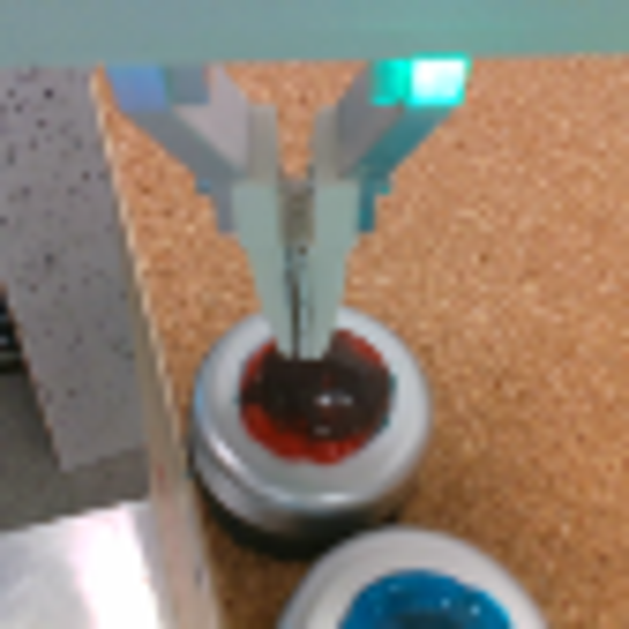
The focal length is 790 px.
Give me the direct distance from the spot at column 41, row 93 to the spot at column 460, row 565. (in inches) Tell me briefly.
Around 36 in, point to point.

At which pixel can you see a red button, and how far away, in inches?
column 318, row 385, 8 in

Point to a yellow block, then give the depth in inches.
I don't see the yellow block anywhere in the frame.

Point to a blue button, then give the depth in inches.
column 423, row 595, 7 in

